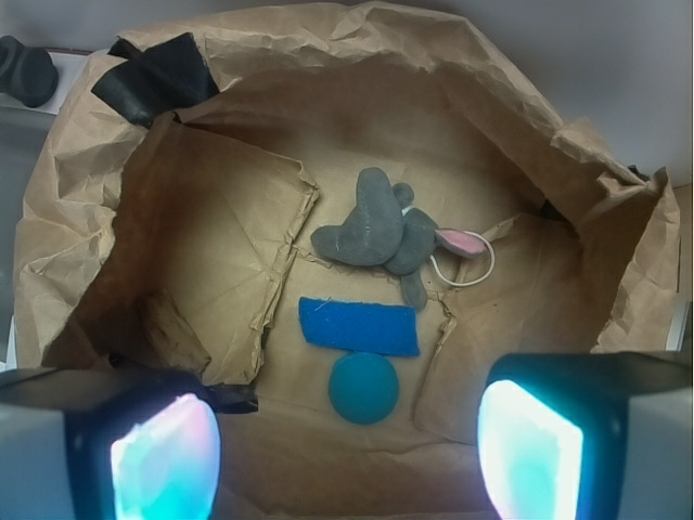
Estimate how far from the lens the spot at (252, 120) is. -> The spot at (252, 120) sits about 21.7 centimetres away.
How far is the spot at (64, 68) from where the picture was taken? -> Roughly 24.3 centimetres from the viewpoint.
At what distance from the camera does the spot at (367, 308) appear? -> Approximately 20.5 centimetres.
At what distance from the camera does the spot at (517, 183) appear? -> It's about 21.2 centimetres away.
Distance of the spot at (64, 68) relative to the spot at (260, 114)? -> It's about 16.7 centimetres.
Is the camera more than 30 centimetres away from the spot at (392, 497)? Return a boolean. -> False
